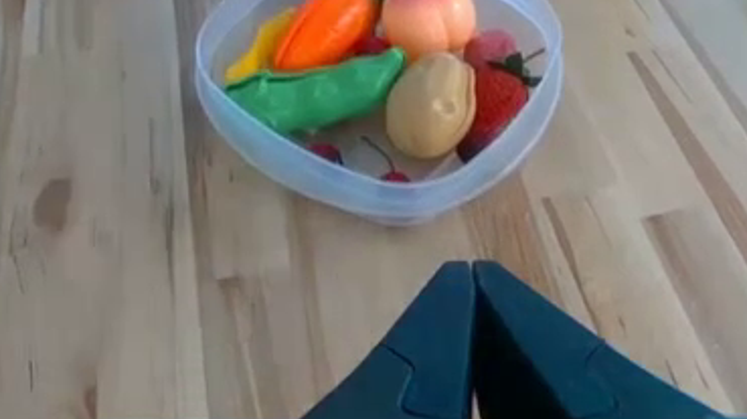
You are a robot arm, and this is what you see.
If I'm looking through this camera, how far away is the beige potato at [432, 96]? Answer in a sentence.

Seen from the camera, the beige potato at [432, 96] lies at a depth of 33.6 cm.

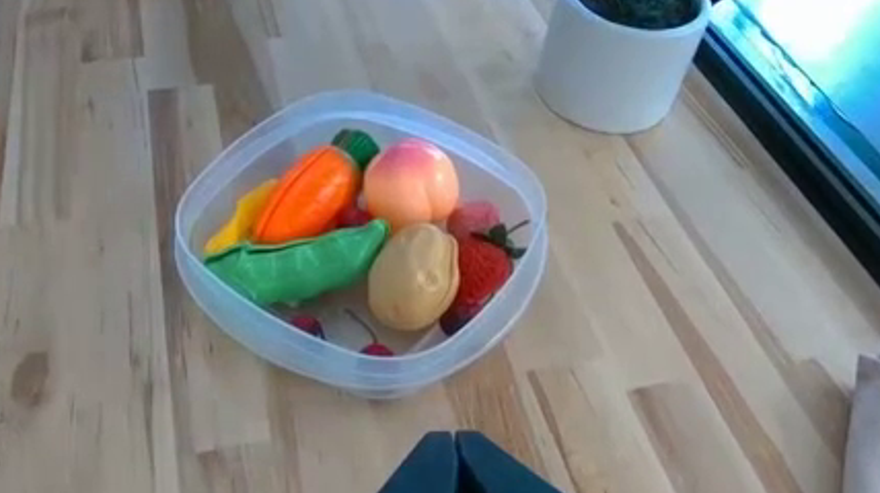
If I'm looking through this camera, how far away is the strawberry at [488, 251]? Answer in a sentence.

Seen from the camera, the strawberry at [488, 251] lies at a depth of 35.4 cm.

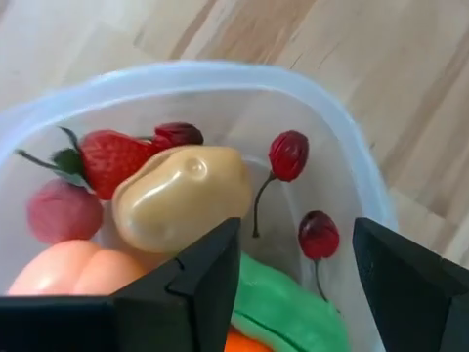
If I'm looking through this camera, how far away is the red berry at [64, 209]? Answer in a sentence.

Seen from the camera, the red berry at [64, 209] lies at a depth of 12.7 cm.

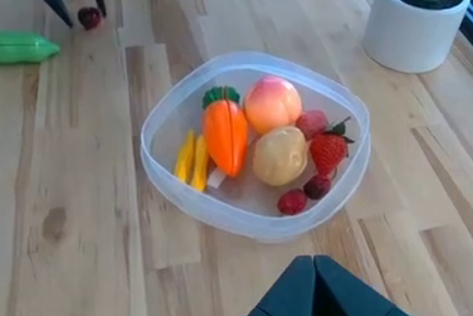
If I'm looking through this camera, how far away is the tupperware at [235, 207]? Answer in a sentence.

Seen from the camera, the tupperware at [235, 207] lies at a depth of 35.1 cm.

